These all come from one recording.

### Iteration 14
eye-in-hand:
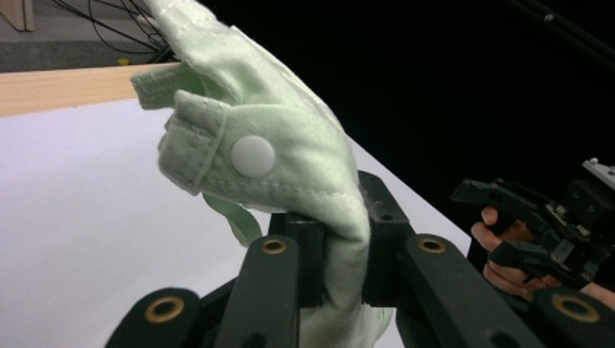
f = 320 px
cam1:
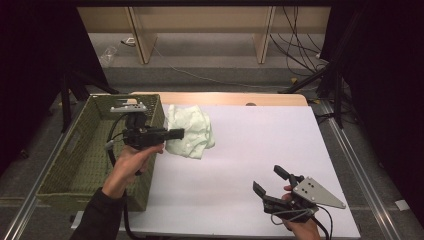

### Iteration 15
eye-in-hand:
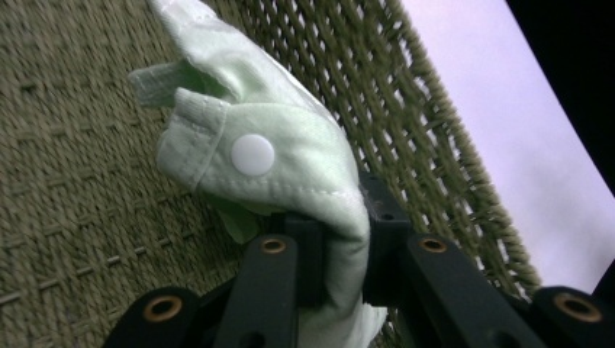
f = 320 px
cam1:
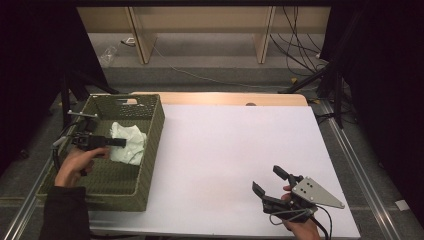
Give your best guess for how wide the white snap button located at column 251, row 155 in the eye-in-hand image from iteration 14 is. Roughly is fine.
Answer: 11 mm.
